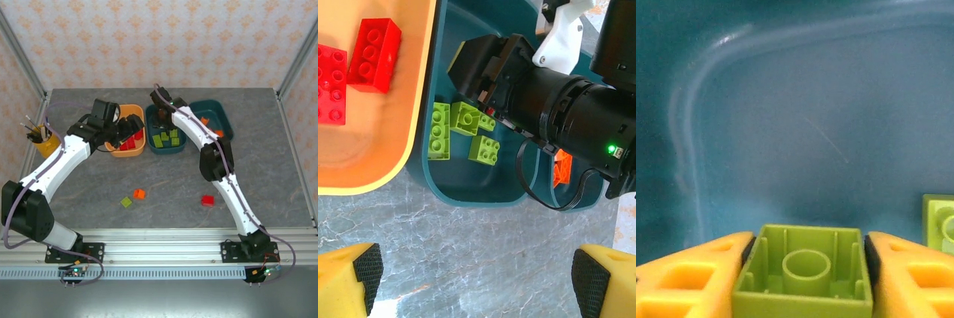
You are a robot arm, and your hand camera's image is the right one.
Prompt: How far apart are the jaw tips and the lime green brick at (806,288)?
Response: ~0.8 inches

